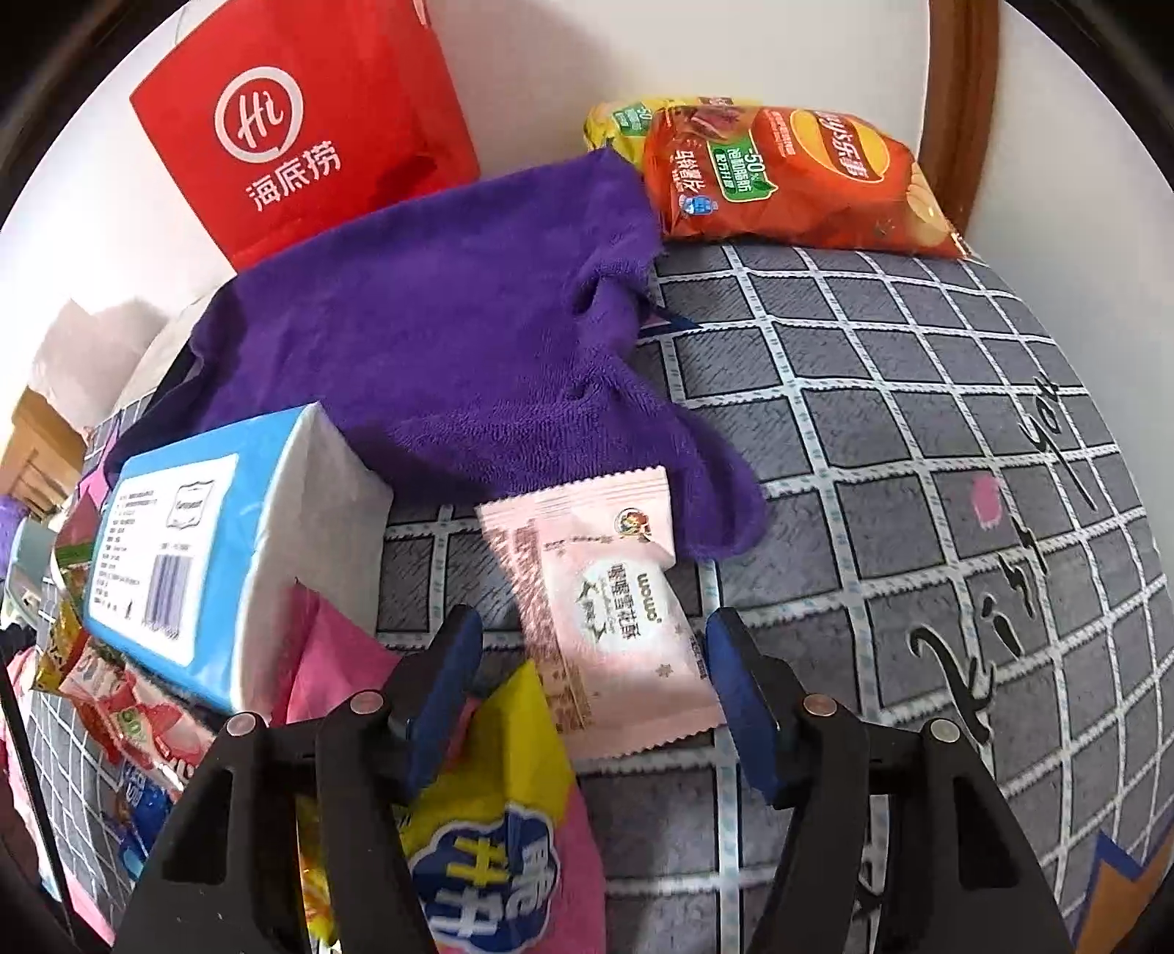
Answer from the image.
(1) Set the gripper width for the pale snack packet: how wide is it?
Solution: About 4.0 cm.
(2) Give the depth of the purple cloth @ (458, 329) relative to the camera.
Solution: About 19.8 cm.
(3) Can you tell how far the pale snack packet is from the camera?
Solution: About 11.4 cm.
